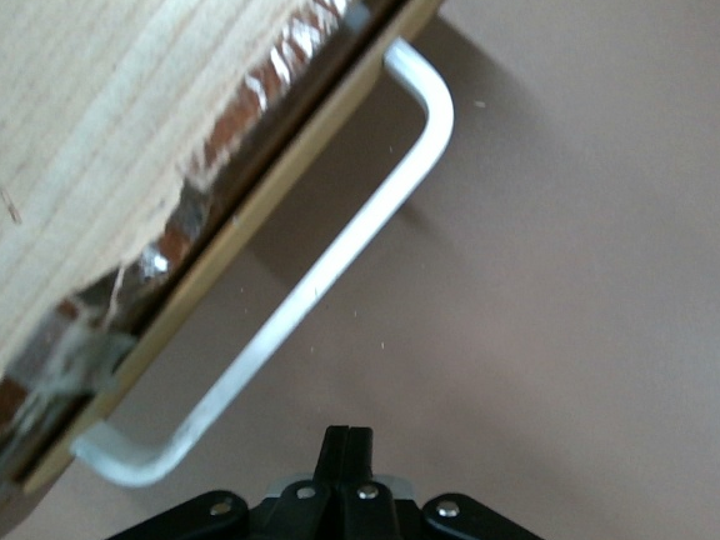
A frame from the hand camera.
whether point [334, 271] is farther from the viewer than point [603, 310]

no

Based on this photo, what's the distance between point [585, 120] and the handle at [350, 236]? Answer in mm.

192 mm

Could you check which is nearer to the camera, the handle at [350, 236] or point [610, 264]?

the handle at [350, 236]

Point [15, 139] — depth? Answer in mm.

185 mm

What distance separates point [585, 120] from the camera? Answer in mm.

269 mm

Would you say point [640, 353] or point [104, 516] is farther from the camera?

point [104, 516]

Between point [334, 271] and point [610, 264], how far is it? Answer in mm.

198 mm

